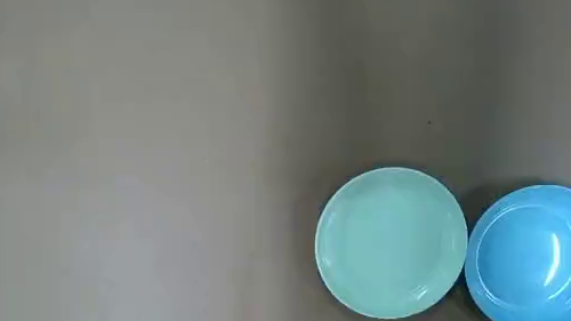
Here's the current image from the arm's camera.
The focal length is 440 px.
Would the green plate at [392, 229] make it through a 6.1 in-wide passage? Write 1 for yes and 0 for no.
0

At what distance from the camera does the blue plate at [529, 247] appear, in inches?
23.3 in.

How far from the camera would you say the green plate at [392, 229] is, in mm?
About 593 mm.

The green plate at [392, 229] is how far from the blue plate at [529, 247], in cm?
Estimated: 18.8 cm.

